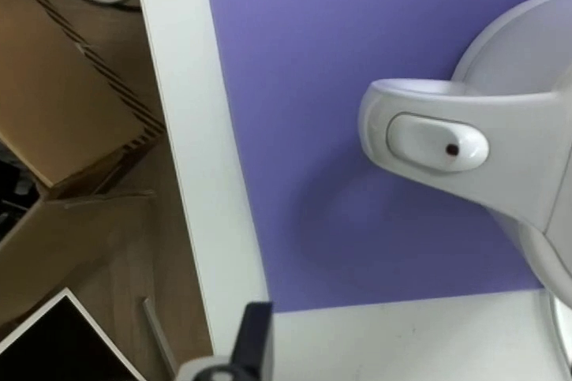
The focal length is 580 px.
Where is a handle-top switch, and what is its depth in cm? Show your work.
Pixel: (431, 140)
Edges: (386, 136), (487, 154)
Apparent size = sqrt((487 - 386)^2 + (154 - 136)^2) = 103 px
Physical size ≈ 3.8 cm
Distance = focal length * physical size / apparent size = 580 * 3.8 / 103 = 21.4 cm
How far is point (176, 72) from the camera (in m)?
0.37
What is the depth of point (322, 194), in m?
0.39
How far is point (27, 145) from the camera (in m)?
0.67
